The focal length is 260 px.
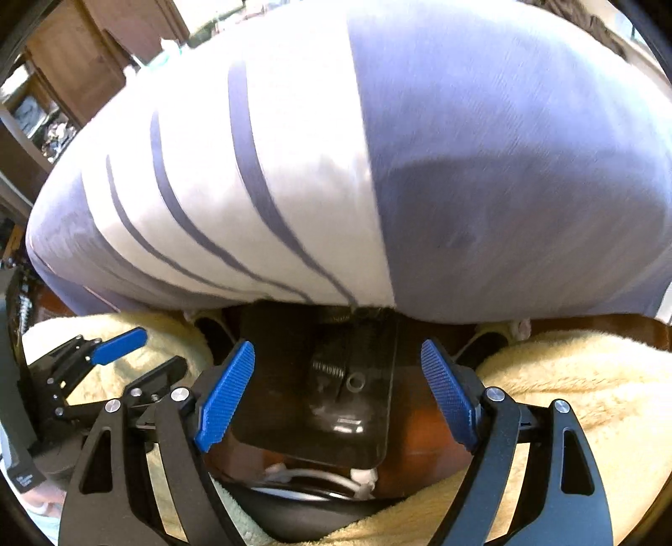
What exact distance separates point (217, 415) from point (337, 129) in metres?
0.107

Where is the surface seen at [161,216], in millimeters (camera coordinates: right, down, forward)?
(-96, -33, 117)

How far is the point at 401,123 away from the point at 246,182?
0.212ft

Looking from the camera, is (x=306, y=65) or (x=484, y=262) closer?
(x=306, y=65)

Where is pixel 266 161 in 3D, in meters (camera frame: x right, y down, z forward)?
(-0.027, -0.045, 0.091)

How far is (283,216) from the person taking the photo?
0.356 feet

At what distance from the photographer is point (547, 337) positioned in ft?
0.732

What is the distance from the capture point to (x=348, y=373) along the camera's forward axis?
45.2cm

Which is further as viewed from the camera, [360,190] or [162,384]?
[162,384]

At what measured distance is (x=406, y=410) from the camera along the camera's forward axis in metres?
0.411

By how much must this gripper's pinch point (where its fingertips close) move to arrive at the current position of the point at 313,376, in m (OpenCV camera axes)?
(-0.043, 0.151, 0.334)

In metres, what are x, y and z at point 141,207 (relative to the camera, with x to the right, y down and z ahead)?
(-0.111, -0.040, 0.114)

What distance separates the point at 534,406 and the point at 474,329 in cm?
40.6

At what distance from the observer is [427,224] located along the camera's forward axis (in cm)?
10.2

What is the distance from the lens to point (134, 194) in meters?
0.110

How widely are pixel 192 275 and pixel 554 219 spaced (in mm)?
234

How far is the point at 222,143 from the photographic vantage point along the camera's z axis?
0.090 meters

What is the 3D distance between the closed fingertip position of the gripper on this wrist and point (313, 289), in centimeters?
9.0

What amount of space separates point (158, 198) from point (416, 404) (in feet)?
1.549

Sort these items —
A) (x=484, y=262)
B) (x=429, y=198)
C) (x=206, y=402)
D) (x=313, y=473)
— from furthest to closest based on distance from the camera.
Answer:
(x=313, y=473) → (x=484, y=262) → (x=429, y=198) → (x=206, y=402)

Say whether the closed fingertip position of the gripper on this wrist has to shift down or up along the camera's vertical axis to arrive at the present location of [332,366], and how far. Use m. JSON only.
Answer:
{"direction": "down", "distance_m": 0.132}

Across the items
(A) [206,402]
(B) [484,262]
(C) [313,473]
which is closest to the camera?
(A) [206,402]

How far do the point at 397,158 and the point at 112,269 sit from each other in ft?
0.838

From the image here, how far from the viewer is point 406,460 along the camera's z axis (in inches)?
14.45

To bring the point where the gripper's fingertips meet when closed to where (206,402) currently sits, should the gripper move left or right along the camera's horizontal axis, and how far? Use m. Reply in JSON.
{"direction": "left", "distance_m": 0.043}

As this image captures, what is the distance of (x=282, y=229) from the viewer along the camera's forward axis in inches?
4.60

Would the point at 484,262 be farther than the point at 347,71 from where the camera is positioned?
Yes
